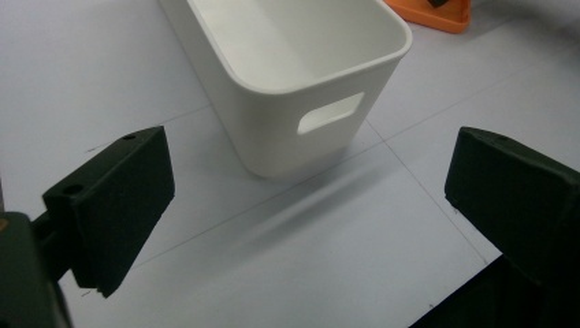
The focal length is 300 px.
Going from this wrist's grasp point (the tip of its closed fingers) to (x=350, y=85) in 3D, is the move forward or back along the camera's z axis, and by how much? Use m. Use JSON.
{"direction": "forward", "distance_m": 0.034}

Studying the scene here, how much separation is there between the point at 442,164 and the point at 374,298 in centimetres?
11.6

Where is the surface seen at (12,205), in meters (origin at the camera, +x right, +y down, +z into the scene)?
(-0.172, 0.026, 0.183)

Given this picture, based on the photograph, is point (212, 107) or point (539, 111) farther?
point (539, 111)

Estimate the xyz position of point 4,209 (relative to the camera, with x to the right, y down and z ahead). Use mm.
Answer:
(-176, 28, 182)

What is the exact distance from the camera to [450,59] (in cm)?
28.8

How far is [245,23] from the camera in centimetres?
28.4

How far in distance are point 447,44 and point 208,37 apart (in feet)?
0.87

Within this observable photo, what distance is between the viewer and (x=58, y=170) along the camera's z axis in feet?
0.65

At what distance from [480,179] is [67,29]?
0.34 m

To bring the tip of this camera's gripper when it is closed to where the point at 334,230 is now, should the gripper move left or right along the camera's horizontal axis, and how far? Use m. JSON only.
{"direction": "right", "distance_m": 0.024}

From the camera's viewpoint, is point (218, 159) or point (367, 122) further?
point (367, 122)

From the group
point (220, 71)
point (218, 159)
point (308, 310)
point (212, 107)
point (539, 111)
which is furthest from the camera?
point (539, 111)

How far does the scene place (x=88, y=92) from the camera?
0.23 m

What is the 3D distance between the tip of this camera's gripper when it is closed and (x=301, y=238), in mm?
96

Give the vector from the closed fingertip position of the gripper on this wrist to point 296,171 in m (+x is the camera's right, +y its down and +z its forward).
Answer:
(0.000, 0.010, 0.105)

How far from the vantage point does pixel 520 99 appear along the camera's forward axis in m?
0.27

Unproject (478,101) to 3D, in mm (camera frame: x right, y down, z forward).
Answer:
(167, -56, 263)

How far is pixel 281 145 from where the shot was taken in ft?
0.54

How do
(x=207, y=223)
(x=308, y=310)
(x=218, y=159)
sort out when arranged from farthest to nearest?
1. (x=218, y=159)
2. (x=207, y=223)
3. (x=308, y=310)

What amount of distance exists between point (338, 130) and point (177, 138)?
0.386 ft

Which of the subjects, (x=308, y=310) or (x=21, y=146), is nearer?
(x=308, y=310)

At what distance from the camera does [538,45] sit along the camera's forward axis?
31.0 cm

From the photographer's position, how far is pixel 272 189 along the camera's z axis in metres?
0.20

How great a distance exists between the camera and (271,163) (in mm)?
183

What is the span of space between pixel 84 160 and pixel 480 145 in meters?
0.23

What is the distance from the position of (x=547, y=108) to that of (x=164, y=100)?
1.094ft
